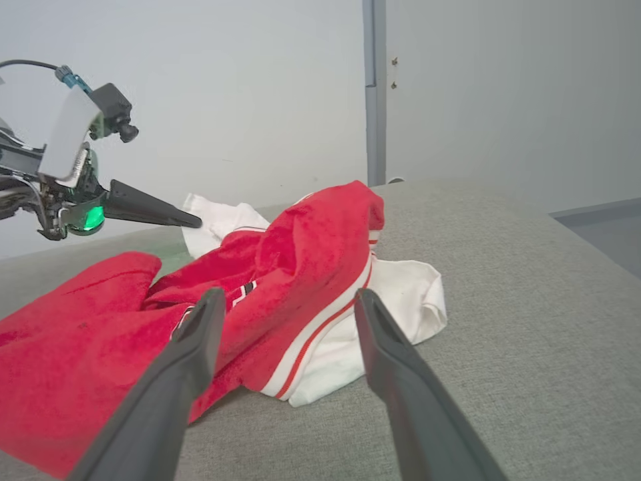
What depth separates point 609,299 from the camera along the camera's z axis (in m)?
0.252

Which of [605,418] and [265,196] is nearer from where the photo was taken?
[605,418]

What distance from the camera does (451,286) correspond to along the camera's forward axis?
27.5cm

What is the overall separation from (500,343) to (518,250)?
12.2cm

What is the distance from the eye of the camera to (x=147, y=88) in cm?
51.3

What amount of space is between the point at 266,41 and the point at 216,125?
15.2cm

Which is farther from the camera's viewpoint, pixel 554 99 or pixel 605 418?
pixel 554 99

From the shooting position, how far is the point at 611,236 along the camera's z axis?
88.1 centimetres

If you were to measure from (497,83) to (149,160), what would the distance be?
0.650 m

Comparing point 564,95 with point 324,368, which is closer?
point 324,368

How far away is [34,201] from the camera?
23.5cm

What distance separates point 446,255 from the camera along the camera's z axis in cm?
31.3

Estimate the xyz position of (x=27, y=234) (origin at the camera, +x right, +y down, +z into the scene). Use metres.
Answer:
(-0.558, -0.014, 0.565)

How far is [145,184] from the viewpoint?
1.912ft

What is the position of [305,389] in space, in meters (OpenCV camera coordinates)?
(-0.009, 0.085, 0.182)

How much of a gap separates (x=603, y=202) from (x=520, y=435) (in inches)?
34.68

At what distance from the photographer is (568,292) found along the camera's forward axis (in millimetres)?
262

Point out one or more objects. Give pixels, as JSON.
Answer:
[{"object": "garment", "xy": [60, 361]}]
